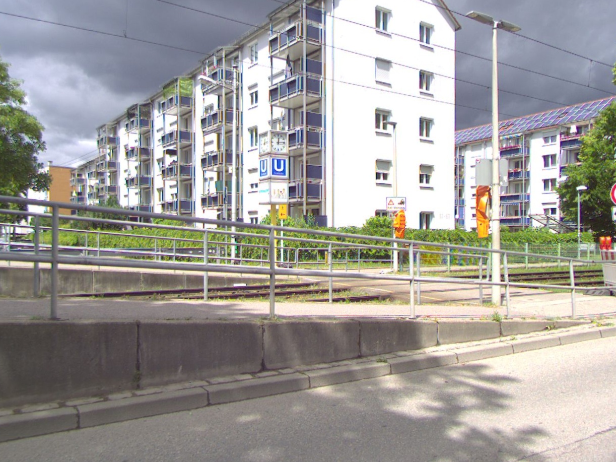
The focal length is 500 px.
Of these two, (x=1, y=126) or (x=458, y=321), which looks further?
(x=1, y=126)

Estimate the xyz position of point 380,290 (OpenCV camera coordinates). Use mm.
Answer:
(1641, 1319, 11665)

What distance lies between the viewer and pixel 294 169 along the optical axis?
29.6 m

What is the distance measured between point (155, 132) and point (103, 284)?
3808 cm

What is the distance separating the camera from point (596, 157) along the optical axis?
124ft

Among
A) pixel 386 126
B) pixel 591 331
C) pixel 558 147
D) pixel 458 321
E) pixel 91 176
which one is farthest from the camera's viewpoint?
pixel 91 176

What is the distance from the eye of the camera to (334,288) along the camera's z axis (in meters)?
12.8

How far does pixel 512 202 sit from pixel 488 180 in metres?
60.3

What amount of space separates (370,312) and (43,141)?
30.1 metres

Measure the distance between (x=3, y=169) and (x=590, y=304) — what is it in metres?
30.2

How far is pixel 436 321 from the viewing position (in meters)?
6.10

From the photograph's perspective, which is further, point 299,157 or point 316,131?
point 299,157

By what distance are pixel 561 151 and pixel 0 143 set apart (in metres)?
57.5

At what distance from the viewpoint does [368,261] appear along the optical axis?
21.2 m

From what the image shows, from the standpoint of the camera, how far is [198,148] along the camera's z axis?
1565 inches

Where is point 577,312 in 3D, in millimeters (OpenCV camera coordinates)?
(4308, 1255, 8343)

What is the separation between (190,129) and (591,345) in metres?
37.5

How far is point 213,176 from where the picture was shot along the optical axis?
37743mm

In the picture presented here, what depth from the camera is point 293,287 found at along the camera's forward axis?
40.0 ft

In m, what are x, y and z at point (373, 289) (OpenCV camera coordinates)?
(1.55, 1.37, 12.11)

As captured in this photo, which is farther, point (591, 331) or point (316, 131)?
point (316, 131)

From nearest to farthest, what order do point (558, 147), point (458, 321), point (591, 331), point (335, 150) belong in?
1. point (458, 321)
2. point (591, 331)
3. point (335, 150)
4. point (558, 147)

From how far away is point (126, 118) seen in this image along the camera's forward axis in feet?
160
